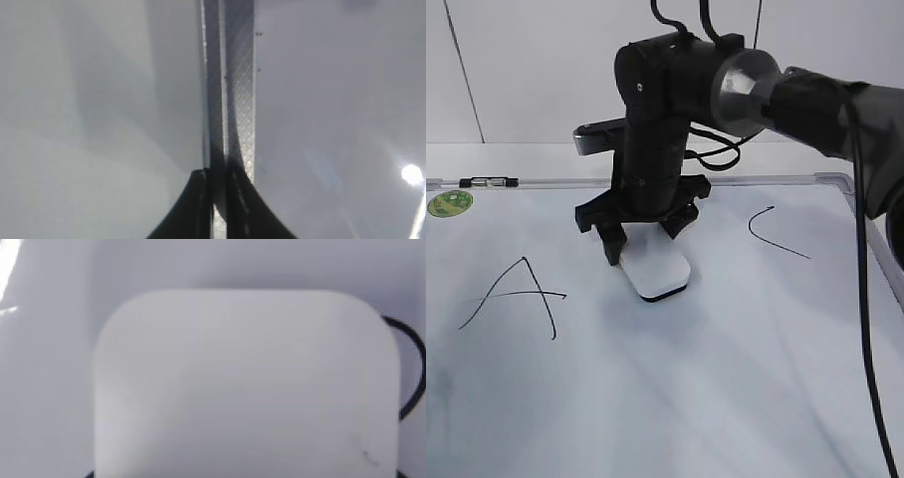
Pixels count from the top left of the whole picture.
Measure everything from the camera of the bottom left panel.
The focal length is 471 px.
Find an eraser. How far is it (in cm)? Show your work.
Location: (245, 431)
Endpoints: (95, 465), (396, 465)
Apparent span = 396 - 95 = 301 px
Actual span ≈ 6.2 cm
Distance from the camera = focal length × actual span / apparent span = 471 × 6.2 / 301 = 9.7 cm
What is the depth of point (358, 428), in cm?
9.5
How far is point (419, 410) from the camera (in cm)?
12.8
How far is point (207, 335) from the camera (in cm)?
9.4
